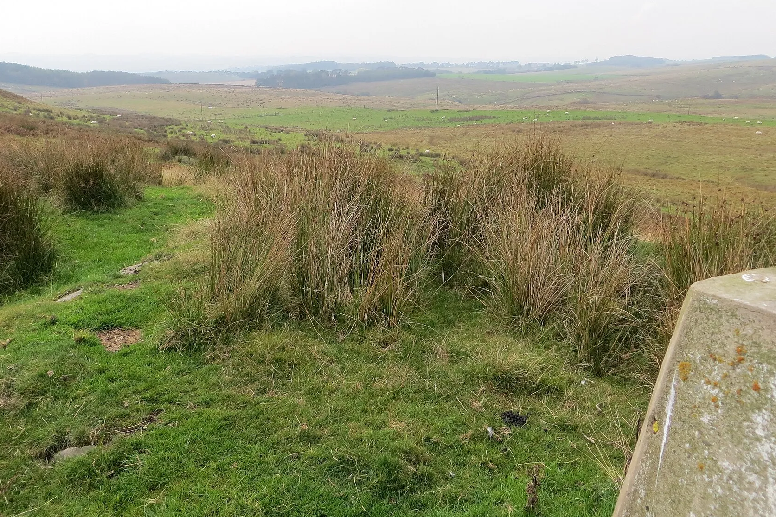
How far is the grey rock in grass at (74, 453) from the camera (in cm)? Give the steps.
Edge pixels: (53, 458), (95, 447)
Real size ≈ 26.8 cm
Size in pixels = sqrt((95 - 53)^2 + (458 - 447)^2) = 43 px
Focal length ≈ 470 px
Depth = focal length * real size / size in pixels = 470 * 26.8 / 43 = 292.9 cm
